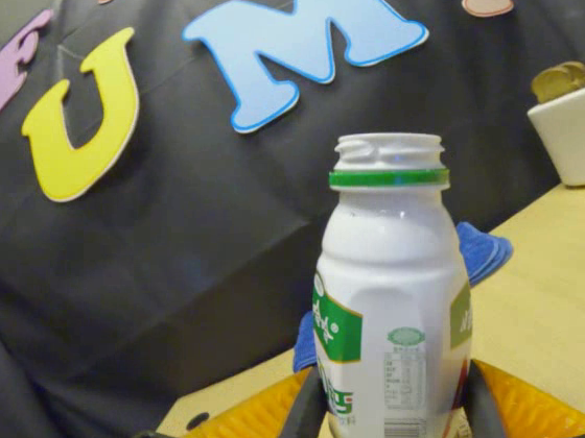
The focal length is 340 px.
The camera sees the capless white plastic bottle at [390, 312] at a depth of 0.087 m.
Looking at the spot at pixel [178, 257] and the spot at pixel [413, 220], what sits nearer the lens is the spot at pixel [413, 220].
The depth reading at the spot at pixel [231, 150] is 0.508 m.
